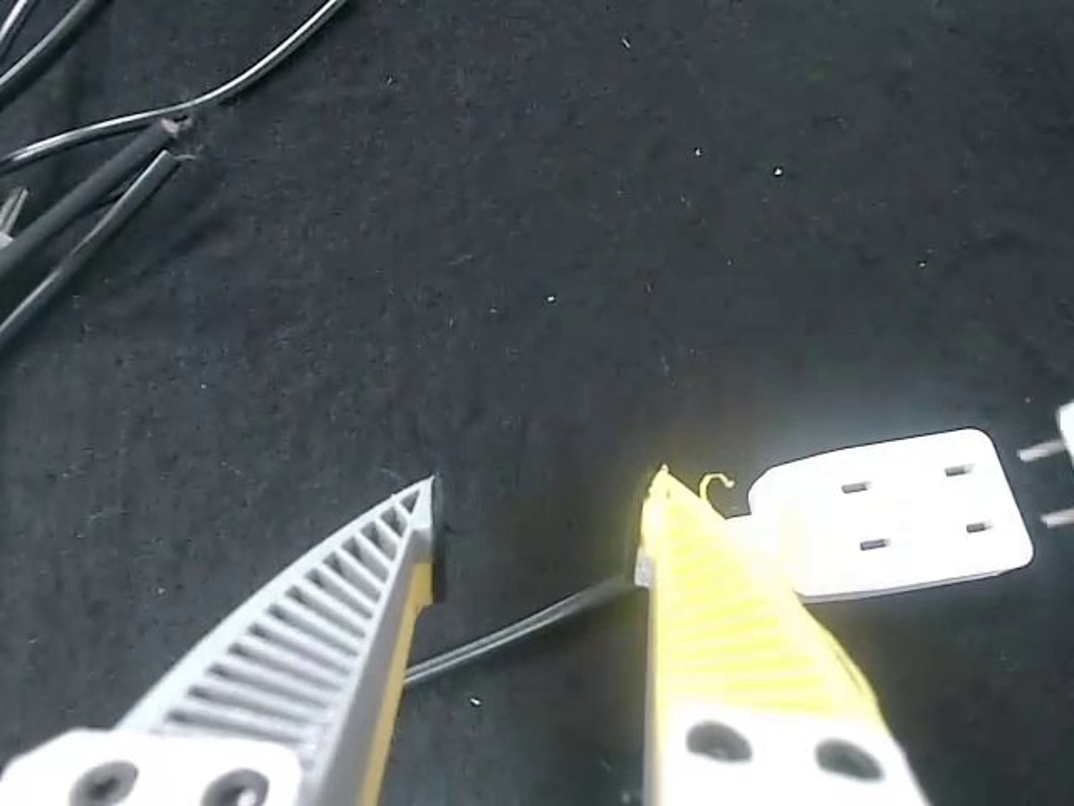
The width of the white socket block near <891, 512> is 3.1 centimeters.
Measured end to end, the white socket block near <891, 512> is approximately 4.9 centimeters.
